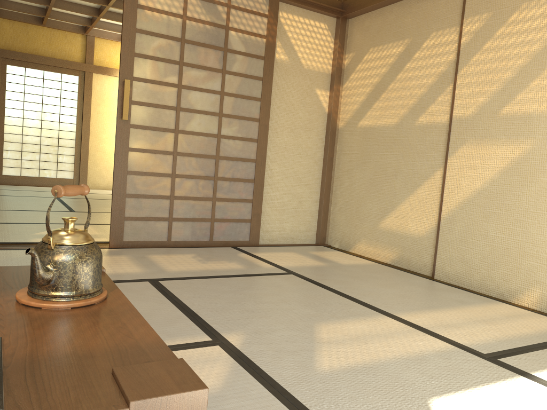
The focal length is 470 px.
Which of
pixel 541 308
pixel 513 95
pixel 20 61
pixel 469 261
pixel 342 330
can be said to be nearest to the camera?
pixel 342 330

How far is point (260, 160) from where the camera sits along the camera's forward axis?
167 inches

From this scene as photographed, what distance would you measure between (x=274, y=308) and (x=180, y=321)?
0.52 m

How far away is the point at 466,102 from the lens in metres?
3.40

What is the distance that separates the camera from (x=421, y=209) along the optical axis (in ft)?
12.3

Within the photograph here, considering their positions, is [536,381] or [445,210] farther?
[445,210]

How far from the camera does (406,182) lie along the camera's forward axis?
390 cm

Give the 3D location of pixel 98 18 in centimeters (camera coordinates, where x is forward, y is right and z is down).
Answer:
(775, -286, -306)

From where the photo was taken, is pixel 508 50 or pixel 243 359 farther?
pixel 508 50

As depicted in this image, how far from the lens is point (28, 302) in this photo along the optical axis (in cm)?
114

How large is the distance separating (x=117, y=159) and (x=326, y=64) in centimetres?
223

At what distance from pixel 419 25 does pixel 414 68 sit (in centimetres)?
34

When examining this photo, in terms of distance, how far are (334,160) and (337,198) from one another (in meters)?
0.37

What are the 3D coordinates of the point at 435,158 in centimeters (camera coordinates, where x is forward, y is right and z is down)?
(365, 125, -36)

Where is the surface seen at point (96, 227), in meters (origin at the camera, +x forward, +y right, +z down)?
(4.60, -1.72, 0.22)

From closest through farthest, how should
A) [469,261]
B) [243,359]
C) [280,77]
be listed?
[243,359], [469,261], [280,77]

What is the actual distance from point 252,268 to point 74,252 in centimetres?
222

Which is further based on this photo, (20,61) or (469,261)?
(20,61)

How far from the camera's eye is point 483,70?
3.29 meters

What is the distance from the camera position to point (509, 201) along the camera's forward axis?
3091mm

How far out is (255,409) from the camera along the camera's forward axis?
1.42 m

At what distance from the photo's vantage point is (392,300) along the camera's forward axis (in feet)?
9.23

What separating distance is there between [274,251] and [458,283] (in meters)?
1.50
